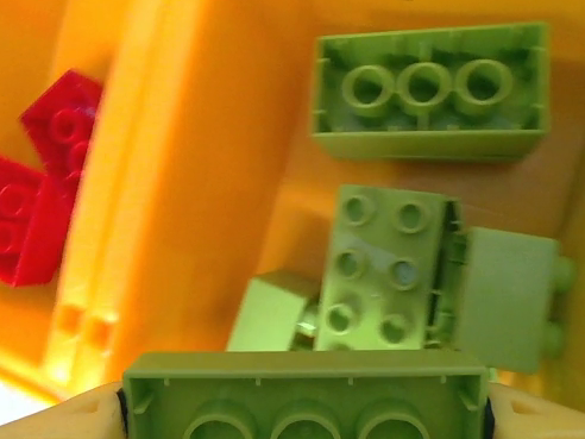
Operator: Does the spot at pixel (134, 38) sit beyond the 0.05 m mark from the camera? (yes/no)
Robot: yes
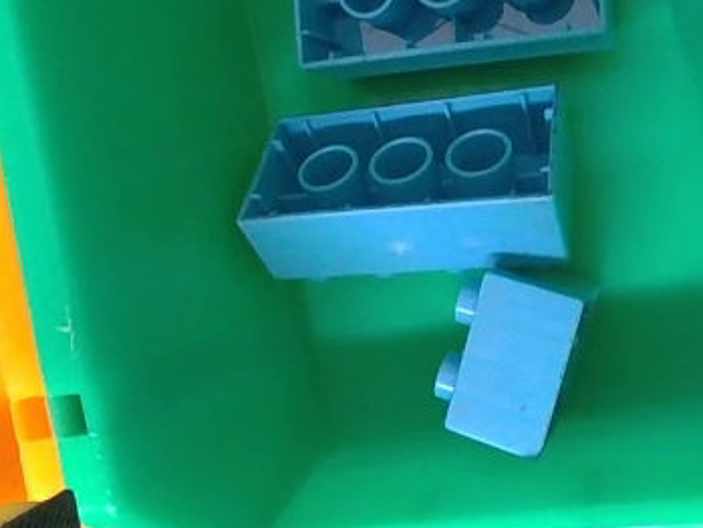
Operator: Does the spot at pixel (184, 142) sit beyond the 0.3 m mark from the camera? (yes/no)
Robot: no
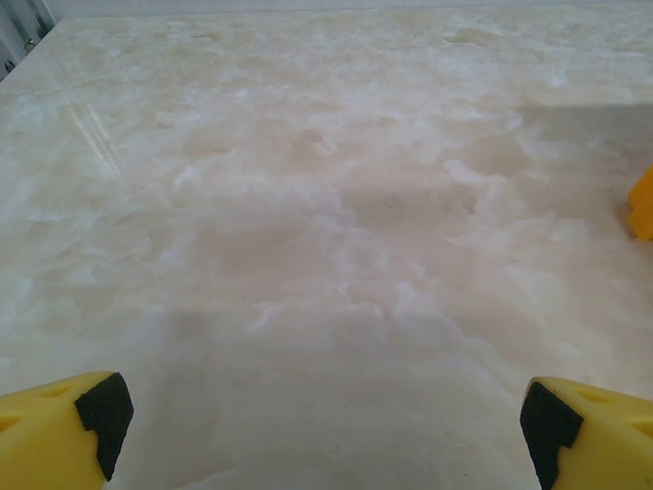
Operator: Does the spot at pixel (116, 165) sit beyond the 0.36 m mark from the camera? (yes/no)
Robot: no
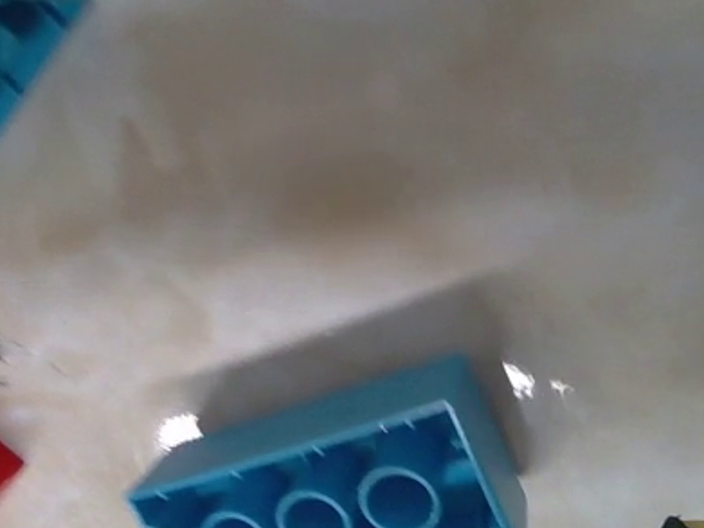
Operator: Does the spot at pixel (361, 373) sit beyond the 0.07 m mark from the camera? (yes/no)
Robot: yes
